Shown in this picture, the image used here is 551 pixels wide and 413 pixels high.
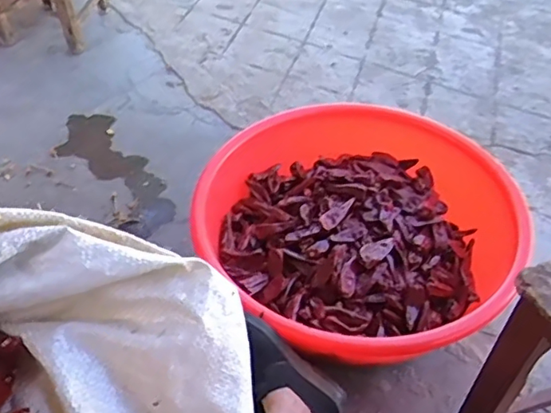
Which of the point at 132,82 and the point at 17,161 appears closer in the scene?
the point at 17,161

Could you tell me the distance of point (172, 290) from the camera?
1.280 feet

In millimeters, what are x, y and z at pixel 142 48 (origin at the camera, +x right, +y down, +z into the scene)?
(-366, -434, 1545)

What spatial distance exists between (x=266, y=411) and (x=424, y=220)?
0.436 meters

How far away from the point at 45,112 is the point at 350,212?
873 mm

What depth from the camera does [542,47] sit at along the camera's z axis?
115.7cm

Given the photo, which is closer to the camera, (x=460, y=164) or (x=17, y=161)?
(x=460, y=164)

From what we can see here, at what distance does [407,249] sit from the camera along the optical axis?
38.71 inches

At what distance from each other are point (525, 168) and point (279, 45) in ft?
2.293

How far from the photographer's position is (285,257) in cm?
100.1

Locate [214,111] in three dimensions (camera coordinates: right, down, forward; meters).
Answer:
(-0.153, -0.238, 1.407)

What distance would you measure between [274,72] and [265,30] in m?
0.150

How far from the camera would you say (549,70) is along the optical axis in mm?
1165

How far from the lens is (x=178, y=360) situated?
1.258ft

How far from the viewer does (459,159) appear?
1.015 m

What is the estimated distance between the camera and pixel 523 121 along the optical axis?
3.900ft

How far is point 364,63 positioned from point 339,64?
6.5 cm

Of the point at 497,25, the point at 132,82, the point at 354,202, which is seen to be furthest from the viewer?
the point at 132,82

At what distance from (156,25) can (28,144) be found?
48.9 cm

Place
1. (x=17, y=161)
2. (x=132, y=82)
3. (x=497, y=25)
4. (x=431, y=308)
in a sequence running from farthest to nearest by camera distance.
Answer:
(x=132, y=82) → (x=17, y=161) → (x=497, y=25) → (x=431, y=308)

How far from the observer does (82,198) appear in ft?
4.287

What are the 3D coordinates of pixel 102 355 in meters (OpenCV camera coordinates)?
(-0.119, 0.103, 0.388)

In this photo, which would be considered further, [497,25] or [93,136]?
[93,136]
